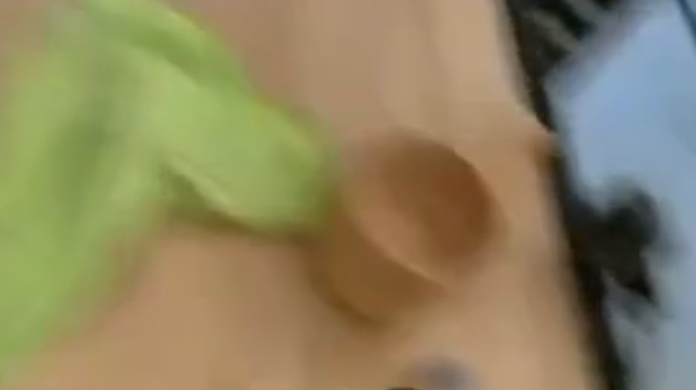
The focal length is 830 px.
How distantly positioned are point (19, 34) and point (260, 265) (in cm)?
18.4

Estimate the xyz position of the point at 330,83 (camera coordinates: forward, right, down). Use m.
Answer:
(0.552, -0.013, -0.071)

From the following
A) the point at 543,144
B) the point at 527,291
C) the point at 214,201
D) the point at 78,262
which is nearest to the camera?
the point at 78,262

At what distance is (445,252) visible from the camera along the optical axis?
0.46m

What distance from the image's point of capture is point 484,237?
0.45 m

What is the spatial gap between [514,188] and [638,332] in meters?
0.12

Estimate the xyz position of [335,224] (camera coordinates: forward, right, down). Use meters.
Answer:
(0.434, -0.007, 0.016)

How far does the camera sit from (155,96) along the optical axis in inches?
17.00

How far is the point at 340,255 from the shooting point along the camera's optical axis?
0.43 meters

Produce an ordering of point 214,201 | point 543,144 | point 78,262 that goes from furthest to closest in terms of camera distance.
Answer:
point 543,144 → point 214,201 → point 78,262

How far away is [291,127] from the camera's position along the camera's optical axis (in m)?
0.50

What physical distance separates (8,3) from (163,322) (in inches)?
8.28

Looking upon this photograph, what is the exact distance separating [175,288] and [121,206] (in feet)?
0.17

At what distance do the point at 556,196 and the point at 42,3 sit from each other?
0.36 meters

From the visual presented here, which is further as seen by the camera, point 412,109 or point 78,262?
point 412,109

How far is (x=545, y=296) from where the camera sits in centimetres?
52.5

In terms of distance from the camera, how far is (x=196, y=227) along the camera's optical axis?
0.43 m

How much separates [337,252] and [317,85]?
0.494ft

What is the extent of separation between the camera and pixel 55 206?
0.37 meters

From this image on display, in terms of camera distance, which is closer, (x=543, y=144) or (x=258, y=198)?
(x=258, y=198)

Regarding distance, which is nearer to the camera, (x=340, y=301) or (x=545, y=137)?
(x=340, y=301)

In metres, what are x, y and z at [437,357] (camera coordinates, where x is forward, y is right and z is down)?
(0.449, 0.048, 0.089)

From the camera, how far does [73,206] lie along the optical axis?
1.230 feet
